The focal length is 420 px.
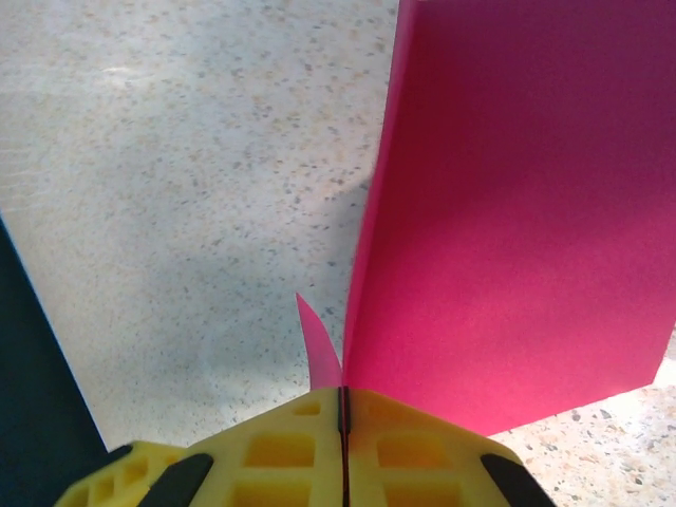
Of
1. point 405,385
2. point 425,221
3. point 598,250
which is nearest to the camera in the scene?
point 598,250

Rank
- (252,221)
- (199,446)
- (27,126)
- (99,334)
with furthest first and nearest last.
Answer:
(99,334) > (27,126) > (252,221) > (199,446)

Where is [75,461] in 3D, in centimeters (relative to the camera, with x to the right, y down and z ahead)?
(-36.2, 27.9, 56.0)

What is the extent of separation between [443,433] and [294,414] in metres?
0.027

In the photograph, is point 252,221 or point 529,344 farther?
point 252,221

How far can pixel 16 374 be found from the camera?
21.55 inches

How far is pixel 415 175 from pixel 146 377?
14.19 inches

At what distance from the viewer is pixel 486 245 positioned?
0.464 ft

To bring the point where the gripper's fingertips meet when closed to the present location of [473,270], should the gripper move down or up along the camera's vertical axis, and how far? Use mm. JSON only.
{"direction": "up", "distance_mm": 30}

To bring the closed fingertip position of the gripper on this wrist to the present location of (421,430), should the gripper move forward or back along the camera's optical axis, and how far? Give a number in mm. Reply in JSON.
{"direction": "back", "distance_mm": 23}

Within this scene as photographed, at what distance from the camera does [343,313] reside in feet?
0.677

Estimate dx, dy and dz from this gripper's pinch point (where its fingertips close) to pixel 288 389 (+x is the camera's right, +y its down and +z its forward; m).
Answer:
(-0.033, 0.047, 0.162)

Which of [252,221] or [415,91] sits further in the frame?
[252,221]

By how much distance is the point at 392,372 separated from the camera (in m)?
0.171

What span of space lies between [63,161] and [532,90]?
39.7cm

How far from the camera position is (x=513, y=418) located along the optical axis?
6.28 inches

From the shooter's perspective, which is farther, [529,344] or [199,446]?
[529,344]

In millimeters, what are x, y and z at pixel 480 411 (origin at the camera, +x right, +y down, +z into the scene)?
(56, 61, 163)

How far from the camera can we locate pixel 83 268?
1.375ft

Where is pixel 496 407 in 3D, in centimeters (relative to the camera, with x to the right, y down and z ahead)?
(6.1, 5.8, 16.0)

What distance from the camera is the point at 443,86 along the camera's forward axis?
0.438ft

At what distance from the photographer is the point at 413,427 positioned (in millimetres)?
71

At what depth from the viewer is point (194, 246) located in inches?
10.81

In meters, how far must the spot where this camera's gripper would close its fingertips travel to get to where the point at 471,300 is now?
0.075

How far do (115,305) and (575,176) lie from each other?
0.400 metres

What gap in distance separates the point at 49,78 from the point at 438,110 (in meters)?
0.355

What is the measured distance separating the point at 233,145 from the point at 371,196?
0.298ft
